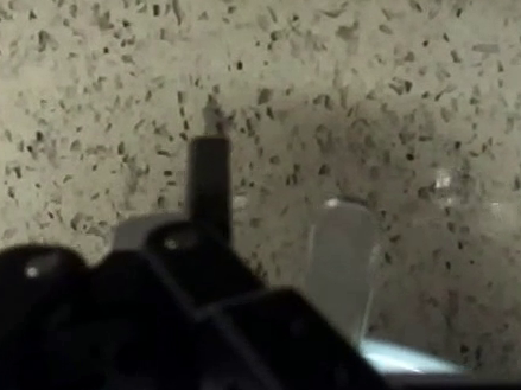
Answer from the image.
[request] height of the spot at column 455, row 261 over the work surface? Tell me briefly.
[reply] Its height is 0.0 cm.
